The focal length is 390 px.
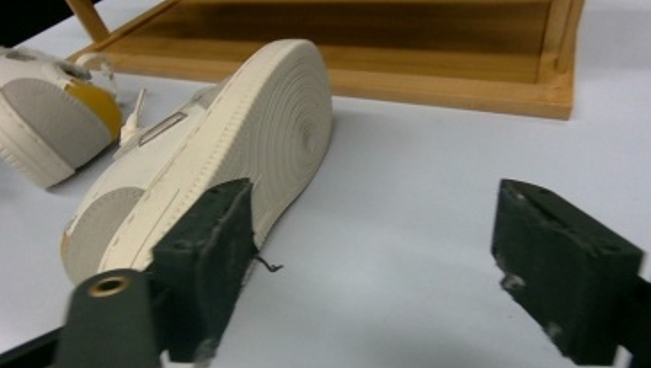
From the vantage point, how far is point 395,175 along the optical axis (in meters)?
0.212

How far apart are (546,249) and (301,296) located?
0.116 metres

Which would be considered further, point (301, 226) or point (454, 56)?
point (454, 56)

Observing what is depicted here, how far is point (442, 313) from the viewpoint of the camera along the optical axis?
0.503 feet

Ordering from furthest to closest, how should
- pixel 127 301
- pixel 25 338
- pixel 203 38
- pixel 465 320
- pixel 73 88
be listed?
1. pixel 203 38
2. pixel 73 88
3. pixel 25 338
4. pixel 465 320
5. pixel 127 301

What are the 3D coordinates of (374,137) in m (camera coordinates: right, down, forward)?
(0.031, -0.029, 0.238)

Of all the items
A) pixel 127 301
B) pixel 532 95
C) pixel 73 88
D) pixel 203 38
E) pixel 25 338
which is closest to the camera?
pixel 127 301

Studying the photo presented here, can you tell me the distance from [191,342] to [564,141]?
21.1 centimetres

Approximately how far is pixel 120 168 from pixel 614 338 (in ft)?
0.542

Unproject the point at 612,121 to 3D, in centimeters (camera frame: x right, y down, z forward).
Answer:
(16.0, -3.5, 20.8)

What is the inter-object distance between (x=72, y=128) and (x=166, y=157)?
14.5cm

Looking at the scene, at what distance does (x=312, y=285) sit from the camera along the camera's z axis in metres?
0.174

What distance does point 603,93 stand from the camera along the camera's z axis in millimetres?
225

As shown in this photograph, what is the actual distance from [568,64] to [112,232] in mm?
265

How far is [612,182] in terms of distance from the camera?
18.0 cm

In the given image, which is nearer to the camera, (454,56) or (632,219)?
(632,219)

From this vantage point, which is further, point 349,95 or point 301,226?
point 349,95

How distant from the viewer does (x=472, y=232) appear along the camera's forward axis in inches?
6.96

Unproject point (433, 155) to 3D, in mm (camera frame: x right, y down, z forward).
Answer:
(61, -16, 217)

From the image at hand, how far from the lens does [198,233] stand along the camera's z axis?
0.241 ft

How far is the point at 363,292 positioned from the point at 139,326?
0.122 meters

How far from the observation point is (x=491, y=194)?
19.0 centimetres

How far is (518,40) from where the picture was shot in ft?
0.908
